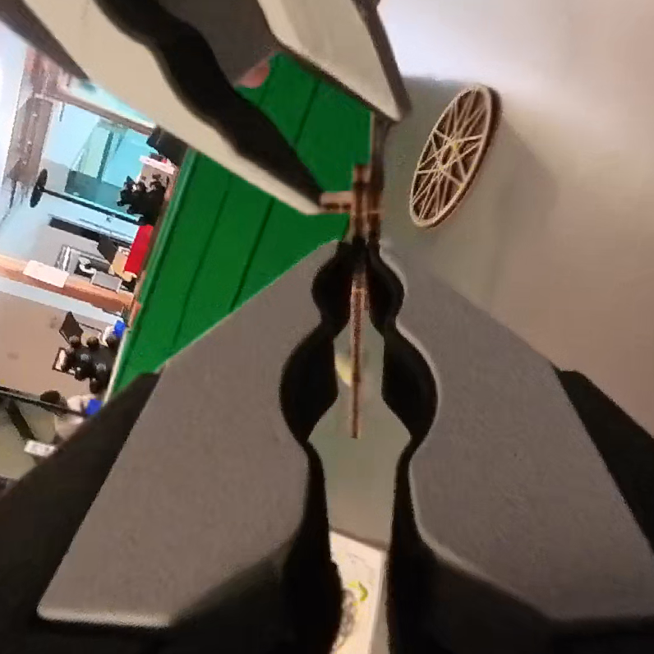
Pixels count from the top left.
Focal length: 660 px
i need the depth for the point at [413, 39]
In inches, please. Around 16.2 inches
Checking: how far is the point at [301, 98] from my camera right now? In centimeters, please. Around 37.7 centimeters
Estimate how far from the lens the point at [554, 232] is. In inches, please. Around 7.9 inches
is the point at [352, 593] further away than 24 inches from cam No
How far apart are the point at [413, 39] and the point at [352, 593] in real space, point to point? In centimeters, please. Around 32.7 centimeters
